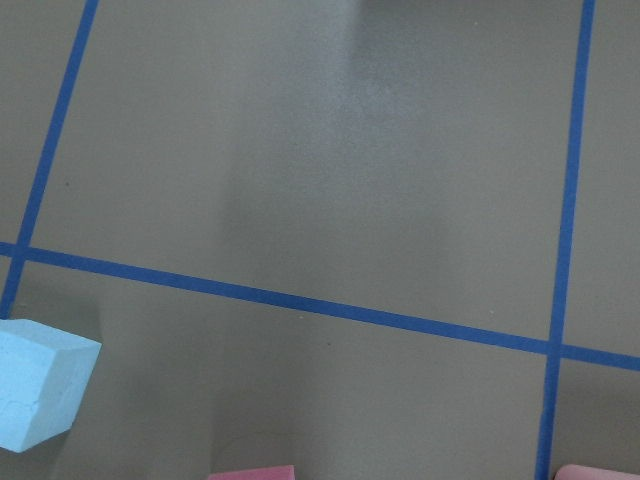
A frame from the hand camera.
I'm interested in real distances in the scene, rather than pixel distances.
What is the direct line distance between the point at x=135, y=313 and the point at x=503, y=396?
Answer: Somewhere around 27.6 cm.
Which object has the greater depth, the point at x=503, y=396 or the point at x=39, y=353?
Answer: The point at x=503, y=396 is the farther one.
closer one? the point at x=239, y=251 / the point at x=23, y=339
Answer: The nearer one is the point at x=23, y=339.
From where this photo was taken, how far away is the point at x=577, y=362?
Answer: 33.9 cm.
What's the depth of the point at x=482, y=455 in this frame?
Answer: Looks like 32.9 cm.
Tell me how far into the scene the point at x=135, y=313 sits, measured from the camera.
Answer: 34.0 cm or so.
